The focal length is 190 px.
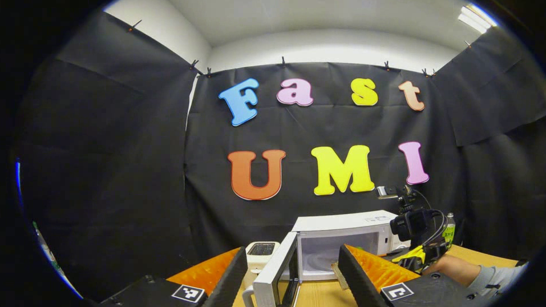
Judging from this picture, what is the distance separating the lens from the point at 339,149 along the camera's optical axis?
92.4cm

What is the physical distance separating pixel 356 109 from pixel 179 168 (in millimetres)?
1057

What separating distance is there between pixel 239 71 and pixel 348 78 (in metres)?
0.72

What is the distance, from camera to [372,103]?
965 mm

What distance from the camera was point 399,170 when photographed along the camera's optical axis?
813mm

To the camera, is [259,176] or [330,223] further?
[259,176]

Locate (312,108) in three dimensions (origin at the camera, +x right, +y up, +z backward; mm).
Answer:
(223, 300, -1005)

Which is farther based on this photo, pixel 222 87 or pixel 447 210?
pixel 222 87

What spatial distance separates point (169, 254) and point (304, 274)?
2.204 ft

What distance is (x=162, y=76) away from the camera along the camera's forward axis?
0.81 meters

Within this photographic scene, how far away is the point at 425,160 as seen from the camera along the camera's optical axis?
79.5 centimetres

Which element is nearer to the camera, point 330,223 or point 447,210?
point 330,223

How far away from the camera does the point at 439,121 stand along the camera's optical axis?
82.1cm

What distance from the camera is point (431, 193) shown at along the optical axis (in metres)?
0.72

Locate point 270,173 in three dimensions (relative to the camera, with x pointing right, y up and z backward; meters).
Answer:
(-0.012, -0.113, -0.923)

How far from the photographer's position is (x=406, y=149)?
832mm

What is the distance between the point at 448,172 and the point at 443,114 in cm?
46.7
